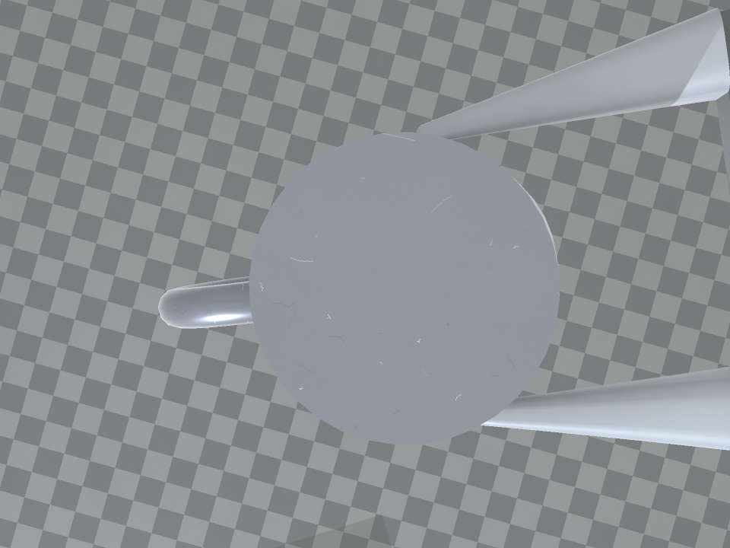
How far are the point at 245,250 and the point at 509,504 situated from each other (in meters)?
0.157

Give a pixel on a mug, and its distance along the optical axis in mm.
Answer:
(395,288), 253 mm

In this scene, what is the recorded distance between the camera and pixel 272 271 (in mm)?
257

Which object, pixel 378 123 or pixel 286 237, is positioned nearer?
pixel 286 237

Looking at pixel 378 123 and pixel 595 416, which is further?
pixel 378 123

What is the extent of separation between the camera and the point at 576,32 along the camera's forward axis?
509mm

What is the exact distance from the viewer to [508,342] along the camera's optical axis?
0.821ft

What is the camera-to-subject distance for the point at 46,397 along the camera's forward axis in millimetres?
508

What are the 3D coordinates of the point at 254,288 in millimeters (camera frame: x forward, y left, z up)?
(258, 24, -3)

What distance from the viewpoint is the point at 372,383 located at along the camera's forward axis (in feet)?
0.837

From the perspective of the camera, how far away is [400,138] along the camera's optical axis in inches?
9.90

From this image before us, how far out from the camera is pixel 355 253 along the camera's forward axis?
254 millimetres

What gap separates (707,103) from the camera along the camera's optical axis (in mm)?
509

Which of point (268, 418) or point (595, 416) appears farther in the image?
point (268, 418)

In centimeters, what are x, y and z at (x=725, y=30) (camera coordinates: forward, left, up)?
(27.7, -8.4, 5.7)

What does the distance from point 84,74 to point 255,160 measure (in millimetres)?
82

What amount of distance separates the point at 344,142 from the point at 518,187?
0.875 ft

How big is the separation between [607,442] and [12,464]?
10.04 inches
